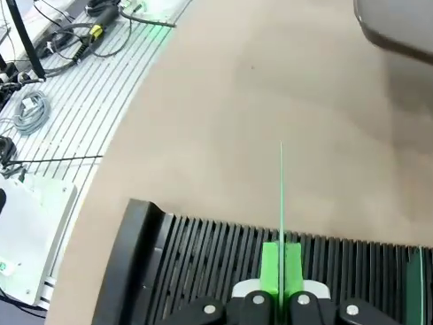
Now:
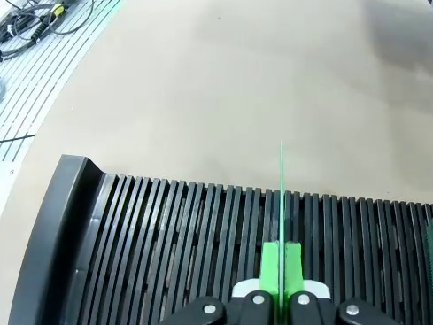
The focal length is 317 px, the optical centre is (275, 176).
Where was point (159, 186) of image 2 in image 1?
[208, 225]
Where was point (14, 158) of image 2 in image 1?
[64, 176]
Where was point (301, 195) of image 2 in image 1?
[313, 236]
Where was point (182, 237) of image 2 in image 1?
[225, 264]
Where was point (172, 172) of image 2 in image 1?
[215, 211]
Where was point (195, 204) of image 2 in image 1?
[234, 239]
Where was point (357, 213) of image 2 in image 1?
[353, 253]
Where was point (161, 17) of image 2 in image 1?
[200, 62]
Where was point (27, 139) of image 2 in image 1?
[75, 160]
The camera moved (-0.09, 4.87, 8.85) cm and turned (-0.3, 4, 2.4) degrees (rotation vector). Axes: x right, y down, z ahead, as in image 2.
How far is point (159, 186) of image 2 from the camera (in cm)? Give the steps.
In image 1: (208, 225)
Lens distortion: too large to triangulate
Depth by eye ≈ 25.5 cm
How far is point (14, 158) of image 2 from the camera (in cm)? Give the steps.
In image 1: (64, 176)
Lens distortion: too large to triangulate
Depth by eye ≈ 42.9 cm
